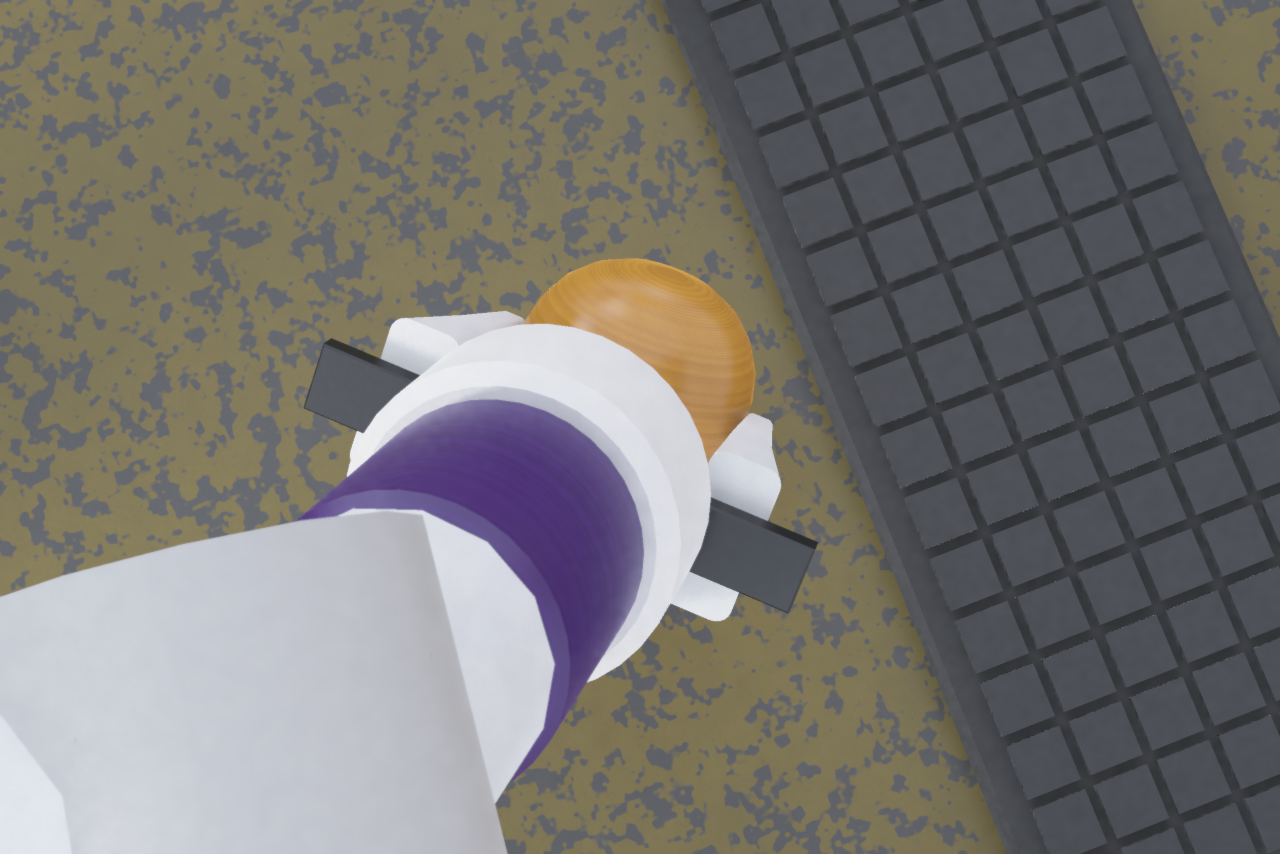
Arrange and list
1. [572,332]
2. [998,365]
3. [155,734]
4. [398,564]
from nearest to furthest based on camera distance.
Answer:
[155,734]
[398,564]
[572,332]
[998,365]

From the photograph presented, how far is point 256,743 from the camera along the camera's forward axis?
0.926 feet

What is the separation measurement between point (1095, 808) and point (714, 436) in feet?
0.577

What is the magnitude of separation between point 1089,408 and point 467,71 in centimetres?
21.2

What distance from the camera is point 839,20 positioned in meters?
0.645

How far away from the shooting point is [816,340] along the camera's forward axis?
632 millimetres

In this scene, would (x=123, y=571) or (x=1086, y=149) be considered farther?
(x=1086, y=149)

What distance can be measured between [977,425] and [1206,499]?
0.225 ft

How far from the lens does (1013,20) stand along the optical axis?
2.106 feet

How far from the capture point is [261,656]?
28.5 cm

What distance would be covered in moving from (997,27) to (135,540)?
296 millimetres

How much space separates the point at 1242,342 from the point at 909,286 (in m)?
0.098

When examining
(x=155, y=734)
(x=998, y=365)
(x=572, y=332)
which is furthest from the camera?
(x=998, y=365)

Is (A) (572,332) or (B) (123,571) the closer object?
(B) (123,571)

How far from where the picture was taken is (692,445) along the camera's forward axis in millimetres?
456

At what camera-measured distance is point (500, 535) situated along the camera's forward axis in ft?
1.219

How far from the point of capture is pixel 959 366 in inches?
24.71

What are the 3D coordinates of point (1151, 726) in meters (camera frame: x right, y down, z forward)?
(0.145, 0.085, 0.613)

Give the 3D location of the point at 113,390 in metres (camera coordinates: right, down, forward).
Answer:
(-0.157, -0.011, 0.645)

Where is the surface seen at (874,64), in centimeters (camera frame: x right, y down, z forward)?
(6.9, -10.7, 64.0)

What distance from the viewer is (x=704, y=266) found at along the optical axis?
64.9 cm

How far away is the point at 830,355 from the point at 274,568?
1.182 feet

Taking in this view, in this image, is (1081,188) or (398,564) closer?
(398,564)
